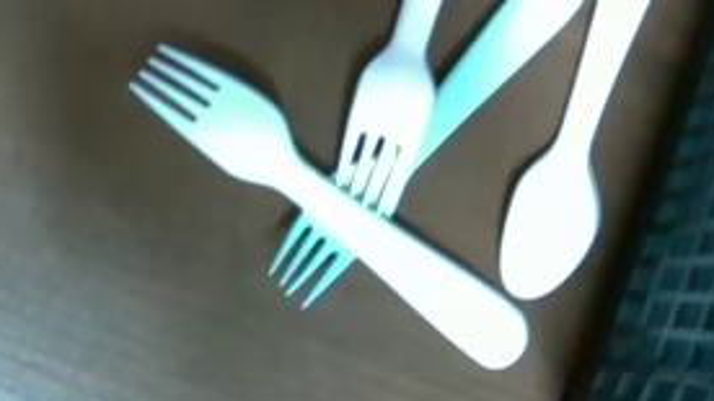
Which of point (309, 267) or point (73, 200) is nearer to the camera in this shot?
point (73, 200)

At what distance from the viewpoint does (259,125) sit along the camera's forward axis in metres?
0.27

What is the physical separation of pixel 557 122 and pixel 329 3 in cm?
9.4

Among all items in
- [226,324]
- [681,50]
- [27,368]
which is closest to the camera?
[27,368]

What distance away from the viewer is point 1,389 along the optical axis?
251mm

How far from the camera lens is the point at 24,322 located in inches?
10.00

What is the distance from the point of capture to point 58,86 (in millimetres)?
260

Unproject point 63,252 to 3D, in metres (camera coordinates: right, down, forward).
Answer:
(-0.094, 0.017, 0.259)

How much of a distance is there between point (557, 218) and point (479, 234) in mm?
28

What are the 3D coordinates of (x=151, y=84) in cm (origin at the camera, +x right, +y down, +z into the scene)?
(-6.8, -3.8, 26.9)

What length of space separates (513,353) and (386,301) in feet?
0.16

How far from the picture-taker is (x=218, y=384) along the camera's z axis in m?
0.27

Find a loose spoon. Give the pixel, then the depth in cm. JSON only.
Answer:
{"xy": [583, 99], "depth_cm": 31.8}

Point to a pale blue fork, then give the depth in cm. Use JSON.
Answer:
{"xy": [505, 37], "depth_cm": 30.7}

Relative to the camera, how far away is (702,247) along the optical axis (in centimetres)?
28.3

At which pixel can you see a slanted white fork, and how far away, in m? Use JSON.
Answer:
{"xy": [309, 203], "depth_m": 0.281}

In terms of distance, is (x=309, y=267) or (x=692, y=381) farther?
(x=309, y=267)

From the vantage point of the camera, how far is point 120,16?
26.8cm

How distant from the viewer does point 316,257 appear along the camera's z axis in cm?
28.4

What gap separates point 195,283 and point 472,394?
0.10 metres
